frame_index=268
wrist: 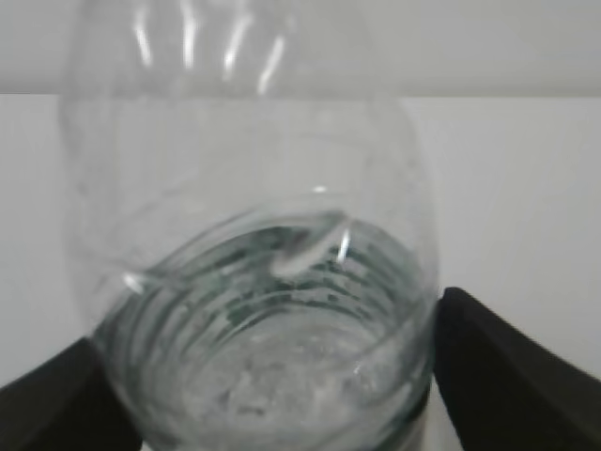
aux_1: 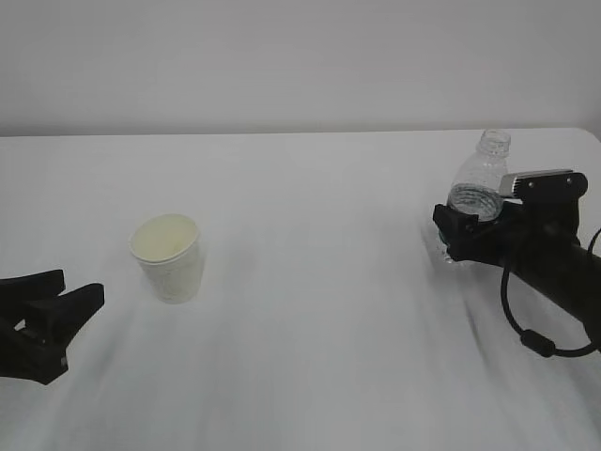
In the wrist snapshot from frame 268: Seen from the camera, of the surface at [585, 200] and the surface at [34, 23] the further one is the surface at [34, 23].
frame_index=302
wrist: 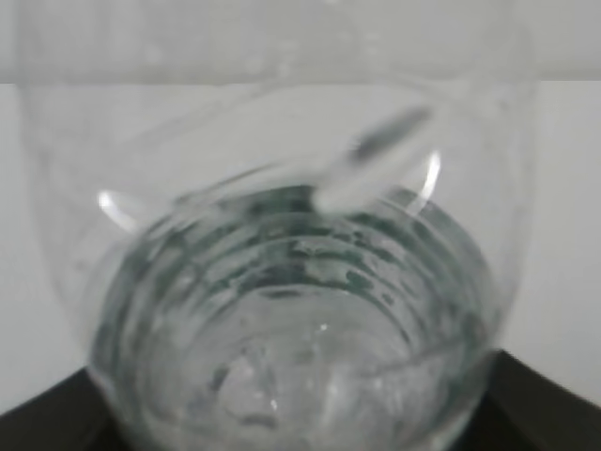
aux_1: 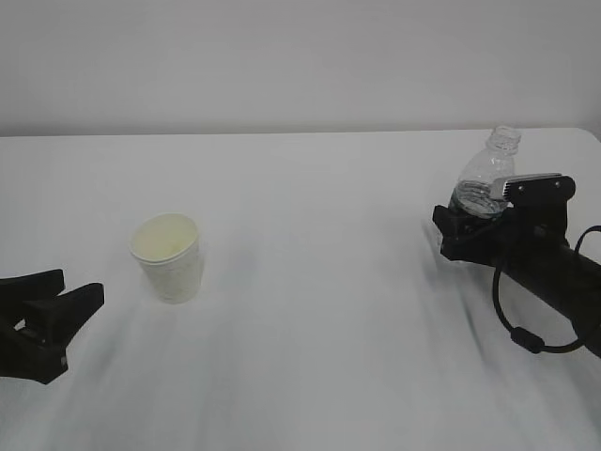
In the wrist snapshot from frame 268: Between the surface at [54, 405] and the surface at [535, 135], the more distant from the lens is the surface at [535, 135].
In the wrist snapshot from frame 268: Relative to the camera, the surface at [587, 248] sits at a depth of 8.1 inches.
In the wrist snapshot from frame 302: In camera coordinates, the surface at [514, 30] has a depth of 12.8 inches.
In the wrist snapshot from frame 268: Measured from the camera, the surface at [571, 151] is 10.5 inches away.
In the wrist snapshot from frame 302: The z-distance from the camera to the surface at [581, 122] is 10.6 inches.
